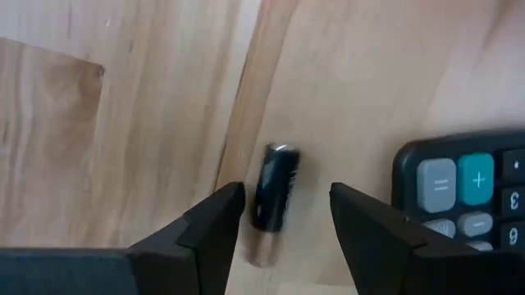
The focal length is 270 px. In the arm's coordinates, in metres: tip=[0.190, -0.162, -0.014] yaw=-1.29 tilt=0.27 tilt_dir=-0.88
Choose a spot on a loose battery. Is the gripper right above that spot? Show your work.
Loose battery: pixel (275, 188)
Spot straight below the gripper: (288, 195)
Offset right in the picture ≈ -0.007 m
Offset up in the picture ≈ 0.005 m
Picture right, in the arm's axes = (cos(yaw), sin(yaw)) = (cos(-1.29), sin(-1.29)) = (0.277, -0.961)
Picture up, in the arm's axes = (-sin(yaw), cos(yaw)) = (0.961, 0.277)
Move = offset right · picture right + offset up · picture up = -0.007 · (0.277, -0.961) + 0.005 · (0.961, 0.277) = (0.003, 0.008) m
New position = tip + move = (0.190, -0.162) + (0.003, 0.008) = (0.193, -0.154) m
Distance to move = √(0.003² + 0.008²) = 0.009 m
Lined up (within 0.02 m)? 0.009 < 0.02, so yes
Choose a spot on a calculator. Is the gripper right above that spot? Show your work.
Calculator: pixel (463, 188)
Spot straight below the gripper: (288, 195)
Offset right in the picture ≈ 0.072 m
Offset up in the picture ≈ 0.001 m
Picture right, in the arm's axes = (cos(yaw), sin(yaw)) = (cos(-1.29), sin(-1.29)) = (0.277, -0.961)
Picture up, in the arm's axes = (-sin(yaw), cos(yaw)) = (0.961, 0.277)
Move = offset right · picture right + offset up · picture up = 0.072 · (0.277, -0.961) + 0.001 · (0.961, 0.277) = (0.021, -0.069) m
New position = tip + move = (0.190, -0.162) + (0.021, -0.069) = (0.211, -0.231) m
Distance to move = √(0.021² + (-0.069)²) = 0.072 m
Lined up (within 0.02 m)? 0.072 ≥ 0.02, so no
